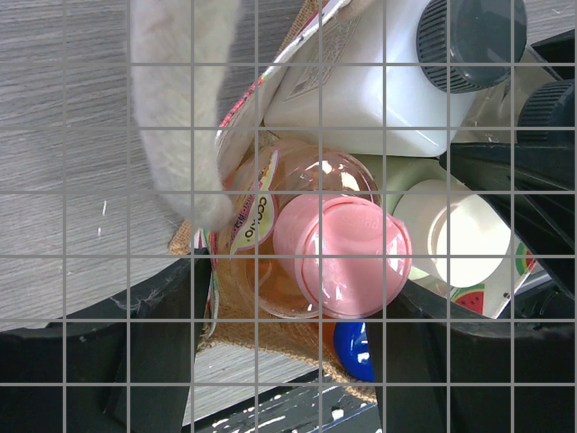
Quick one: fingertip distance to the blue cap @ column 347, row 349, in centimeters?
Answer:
Looks like 6.6 centimetres.
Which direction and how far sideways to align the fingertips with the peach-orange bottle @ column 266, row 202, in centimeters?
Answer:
Around 0.5 centimetres to the left.
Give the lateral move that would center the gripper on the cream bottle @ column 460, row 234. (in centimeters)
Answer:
Estimate: 8.0 centimetres to the right.
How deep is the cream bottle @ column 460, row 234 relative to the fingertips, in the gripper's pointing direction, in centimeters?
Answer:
1.4 centimetres in the pointing direction.
